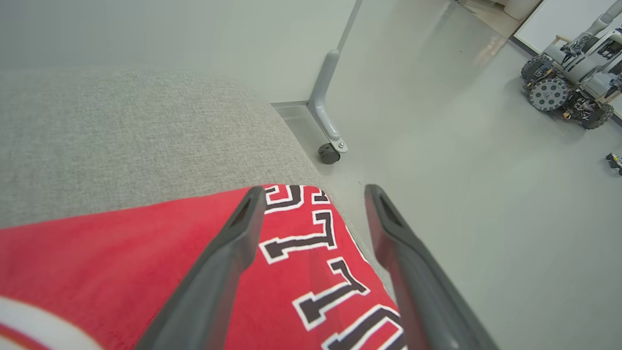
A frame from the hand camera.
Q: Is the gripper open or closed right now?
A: The gripper is open, with a gap between its two fingers.
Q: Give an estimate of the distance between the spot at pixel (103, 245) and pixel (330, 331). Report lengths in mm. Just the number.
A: 110
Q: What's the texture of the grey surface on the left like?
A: It has a fine, speckled, woven-looking texture.
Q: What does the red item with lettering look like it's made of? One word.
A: Fabric
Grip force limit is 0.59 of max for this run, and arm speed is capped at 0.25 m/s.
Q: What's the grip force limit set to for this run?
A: 0.59 of max
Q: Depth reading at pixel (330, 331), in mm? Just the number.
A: 123
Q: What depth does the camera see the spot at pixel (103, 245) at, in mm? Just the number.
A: 106
